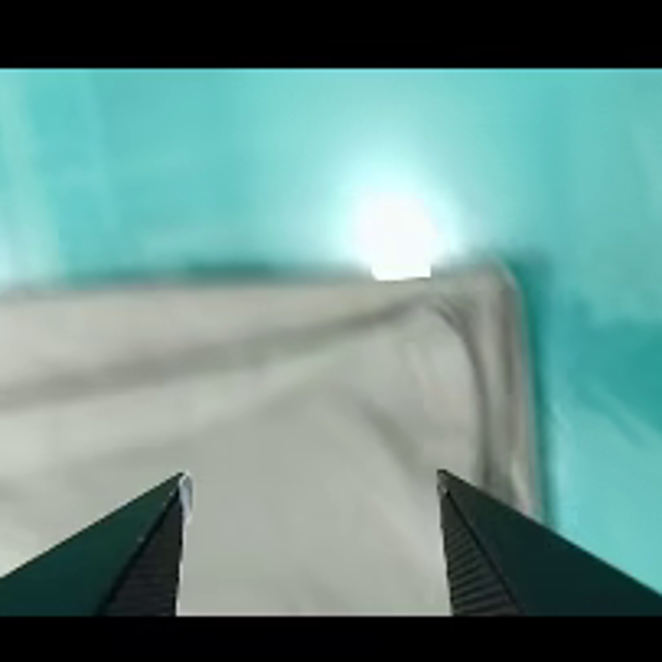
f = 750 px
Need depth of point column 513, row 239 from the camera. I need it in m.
0.212 metres
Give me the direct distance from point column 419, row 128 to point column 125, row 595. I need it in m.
0.154 metres
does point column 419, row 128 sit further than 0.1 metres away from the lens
yes
